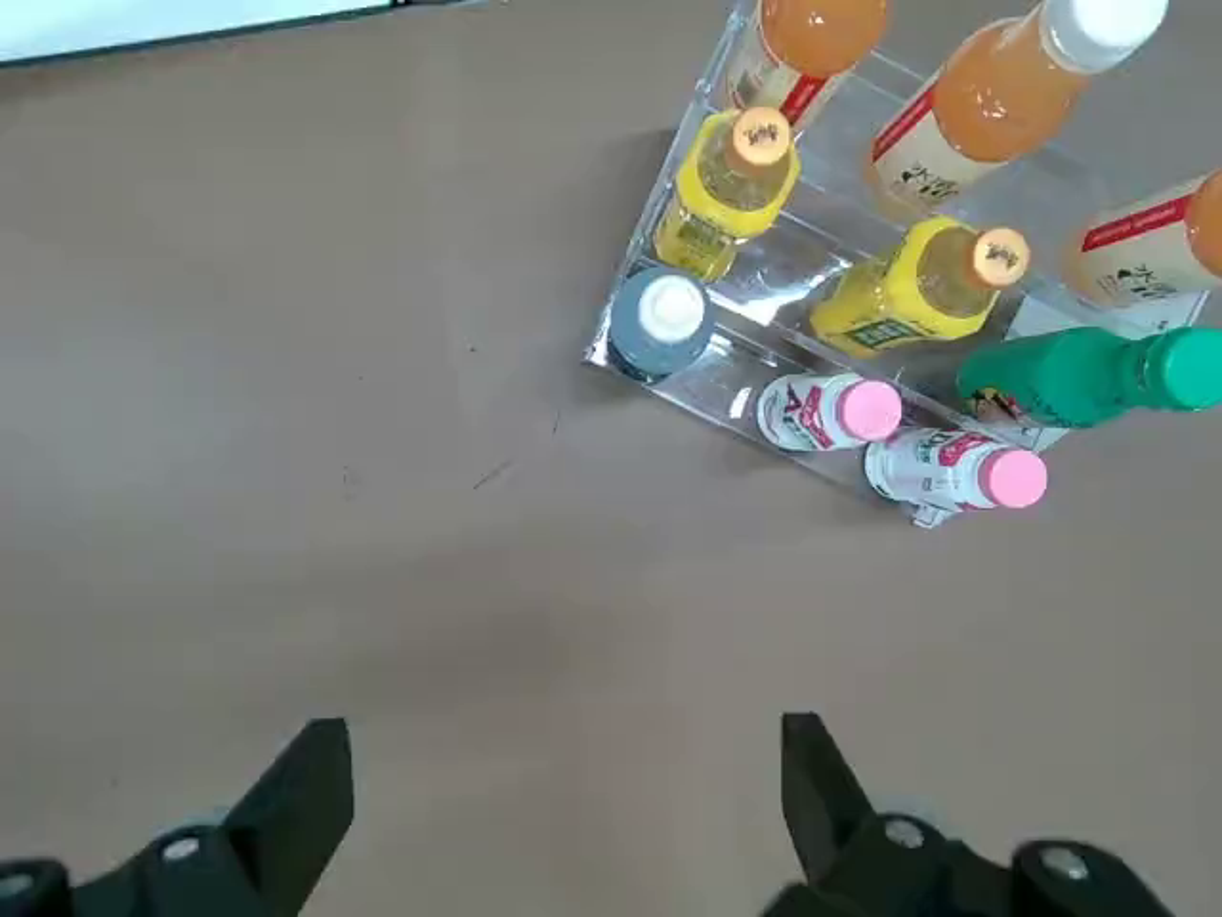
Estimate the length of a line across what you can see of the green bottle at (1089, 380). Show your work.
Actual size ≈ 6.1 cm
Opposite edges: (1089, 329), (1089, 426)
Size in the image = 426 − 329 = 97 px
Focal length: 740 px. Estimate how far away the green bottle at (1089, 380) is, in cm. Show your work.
Distance from the camera = focal length × actual size ÷ size in the image = 740 × 6.1 ÷ 97 = 46.5 cm
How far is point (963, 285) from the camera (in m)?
0.379
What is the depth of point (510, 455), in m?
0.673
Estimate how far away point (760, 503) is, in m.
0.685
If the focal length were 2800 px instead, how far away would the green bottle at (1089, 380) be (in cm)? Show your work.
Distance from the camera = focal length × actual size ÷ size in the image = 2800 × 6.1 ÷ 97 = 176.1 cm
